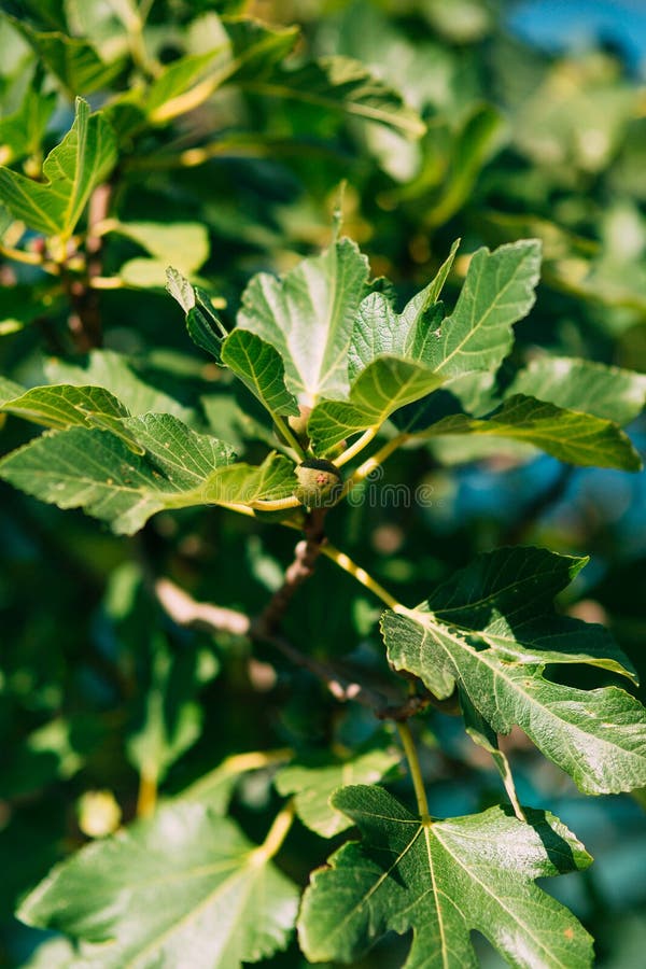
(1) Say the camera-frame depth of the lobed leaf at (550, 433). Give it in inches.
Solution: 28.9 inches
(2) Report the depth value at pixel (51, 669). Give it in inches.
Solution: 40.0 inches
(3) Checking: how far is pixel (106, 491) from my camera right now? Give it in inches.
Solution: 26.7 inches
